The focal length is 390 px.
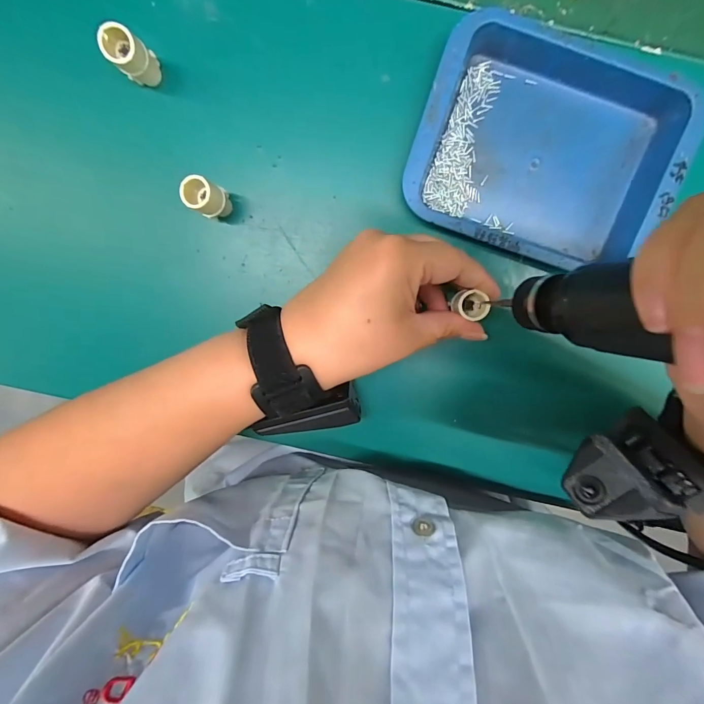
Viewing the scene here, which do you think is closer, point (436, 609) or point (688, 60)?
point (436, 609)

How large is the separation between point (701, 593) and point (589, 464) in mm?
155

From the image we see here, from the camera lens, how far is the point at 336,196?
0.261 meters

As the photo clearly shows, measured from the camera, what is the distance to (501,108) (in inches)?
9.68

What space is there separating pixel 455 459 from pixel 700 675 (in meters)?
0.162

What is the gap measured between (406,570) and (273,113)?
27.8cm

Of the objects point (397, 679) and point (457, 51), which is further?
point (457, 51)

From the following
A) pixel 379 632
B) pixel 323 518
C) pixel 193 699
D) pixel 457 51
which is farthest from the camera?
pixel 457 51

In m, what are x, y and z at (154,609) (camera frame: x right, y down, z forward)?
(-0.095, 0.123, 0.185)

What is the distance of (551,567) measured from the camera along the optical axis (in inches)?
7.52

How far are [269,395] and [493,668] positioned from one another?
0.507 feet

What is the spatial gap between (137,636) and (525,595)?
0.175 meters

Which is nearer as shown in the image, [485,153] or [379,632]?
[379,632]

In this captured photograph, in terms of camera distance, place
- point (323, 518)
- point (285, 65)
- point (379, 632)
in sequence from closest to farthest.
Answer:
point (379, 632)
point (323, 518)
point (285, 65)

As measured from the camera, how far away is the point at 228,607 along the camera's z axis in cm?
15.8

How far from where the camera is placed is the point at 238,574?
0.169 m

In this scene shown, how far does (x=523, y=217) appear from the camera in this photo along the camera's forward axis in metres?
0.257

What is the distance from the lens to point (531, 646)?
16.1 centimetres

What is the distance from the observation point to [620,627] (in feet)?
0.561

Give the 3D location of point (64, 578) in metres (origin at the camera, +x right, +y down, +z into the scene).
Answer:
(-0.149, 0.117, 0.200)

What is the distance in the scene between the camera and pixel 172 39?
245 mm

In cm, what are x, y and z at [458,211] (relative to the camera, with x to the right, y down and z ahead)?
(7.0, -9.3, 25.5)

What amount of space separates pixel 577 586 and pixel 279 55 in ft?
1.126
